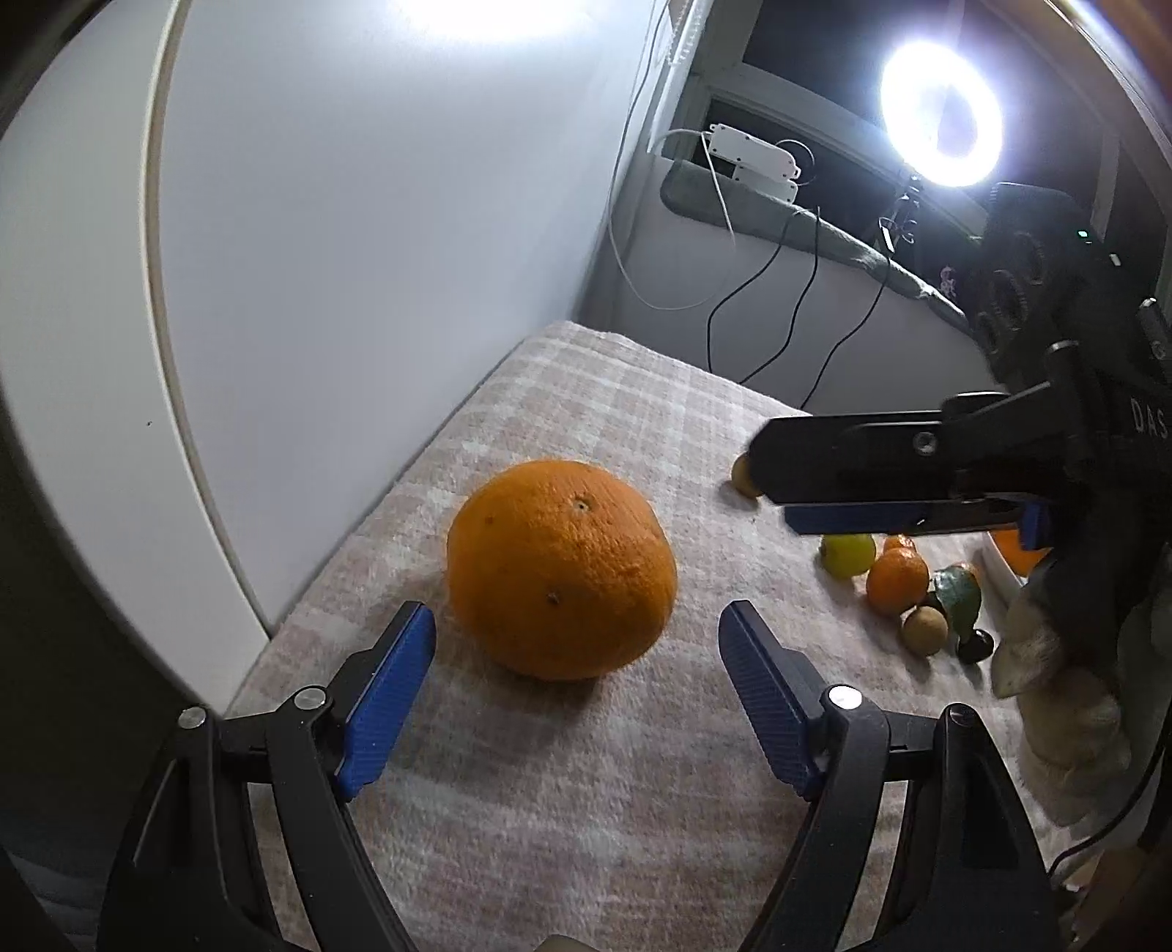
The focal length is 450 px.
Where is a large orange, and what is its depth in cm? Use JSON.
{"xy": [559, 568], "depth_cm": 11.7}
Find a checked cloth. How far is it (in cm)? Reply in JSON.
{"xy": [587, 806], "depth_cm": 10.8}
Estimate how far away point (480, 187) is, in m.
0.175
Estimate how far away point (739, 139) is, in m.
0.463
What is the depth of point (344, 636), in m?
0.130
